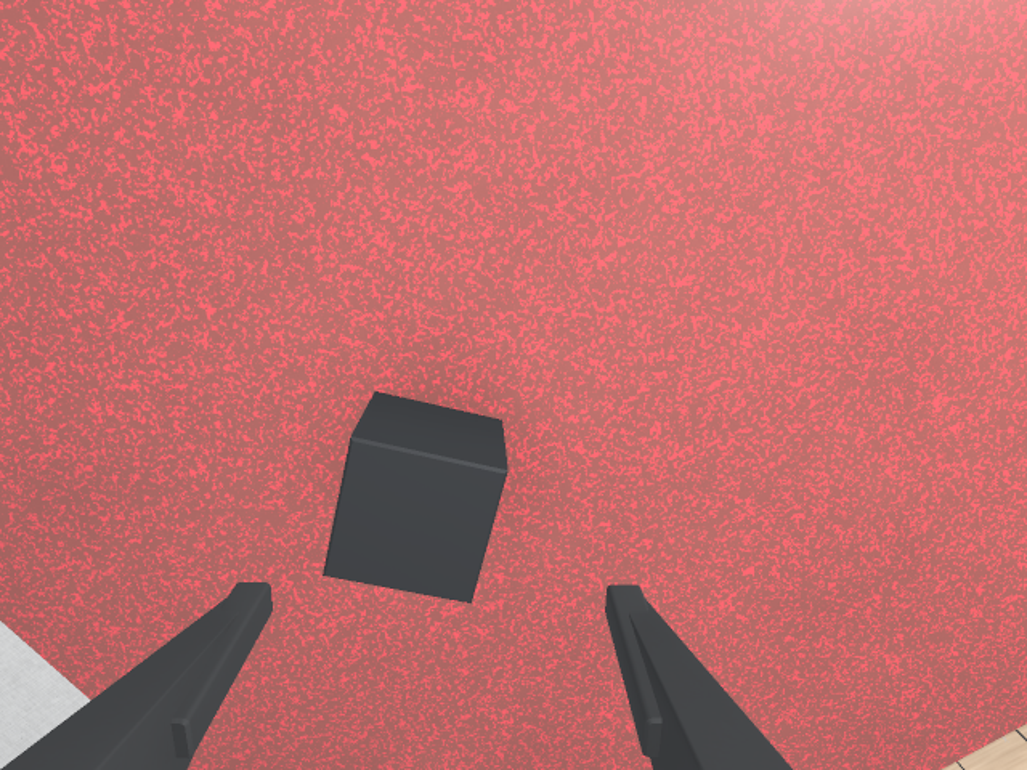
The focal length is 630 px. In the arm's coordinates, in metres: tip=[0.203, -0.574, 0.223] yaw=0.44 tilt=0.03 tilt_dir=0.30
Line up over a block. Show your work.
Block: pixel (418, 498)
Where the gripper would land: (460, 386)
Error right in the image ≈ -0.013 m
Error up in the image ≈ -0.024 m
Image right, in the arm's axes = (cos(yaw), sin(yaw)) = (cos(0.44), sin(0.44)) = (0.905, 0.426)
Image up, in the arm's axes = (-sin(yaw), cos(yaw)) = (-0.426, 0.905)
Move = error right × image right + error up × image up = -0.013 × (0.905, 0.426) + (-0.024) × (-0.426, 0.905) = (-0.002, -0.027) m
New position = tip + move = (0.203, -0.574) + (-0.002, -0.027) = (0.201, -0.601) m
Length of the move = √((-0.002)² + (-0.027)²) = 0.027 m
Lined up before the move (within 0.02 m)? 0.027 ≥ 0.02, so no
